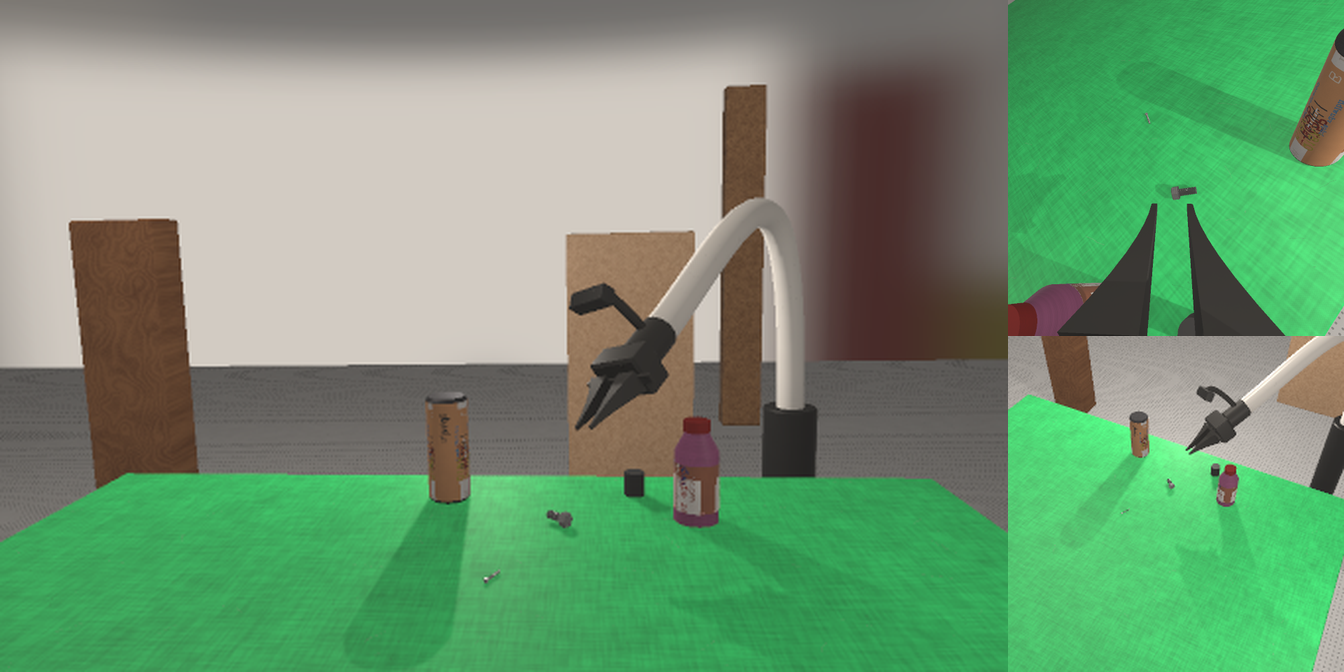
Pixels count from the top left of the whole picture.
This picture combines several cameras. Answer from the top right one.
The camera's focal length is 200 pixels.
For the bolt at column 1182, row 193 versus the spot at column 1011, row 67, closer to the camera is the bolt at column 1182, row 193.
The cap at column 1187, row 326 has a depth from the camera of 167 mm.
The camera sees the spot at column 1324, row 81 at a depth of 163 mm.
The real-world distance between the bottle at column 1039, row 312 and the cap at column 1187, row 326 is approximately 115 mm.
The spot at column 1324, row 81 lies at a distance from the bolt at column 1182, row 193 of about 169 mm.
